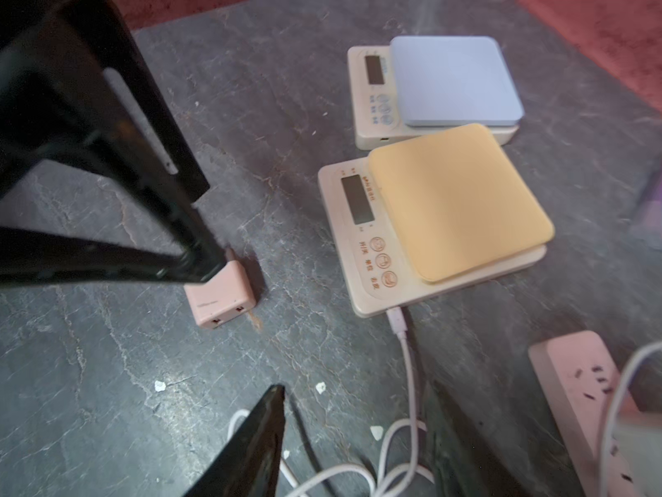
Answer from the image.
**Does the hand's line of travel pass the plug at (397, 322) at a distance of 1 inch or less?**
no

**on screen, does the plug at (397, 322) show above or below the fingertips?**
above

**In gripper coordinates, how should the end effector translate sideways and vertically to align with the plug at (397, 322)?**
right: 1.3 inches and down: 2.1 inches

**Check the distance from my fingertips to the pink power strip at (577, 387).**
about 7.2 inches

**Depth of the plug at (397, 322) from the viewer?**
about 8.2 inches

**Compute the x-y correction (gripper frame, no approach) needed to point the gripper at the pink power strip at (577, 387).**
right: 6.0 inches and down: 3.0 inches

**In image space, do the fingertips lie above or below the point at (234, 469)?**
above

